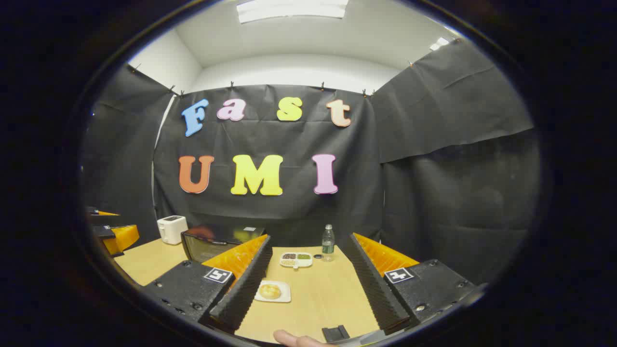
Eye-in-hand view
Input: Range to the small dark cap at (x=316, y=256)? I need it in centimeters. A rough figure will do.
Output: 71cm
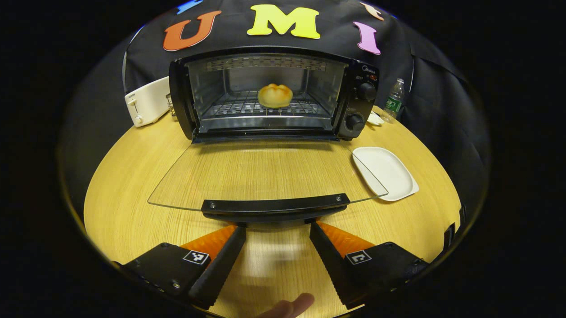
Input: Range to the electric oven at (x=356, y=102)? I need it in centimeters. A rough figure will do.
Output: 20cm
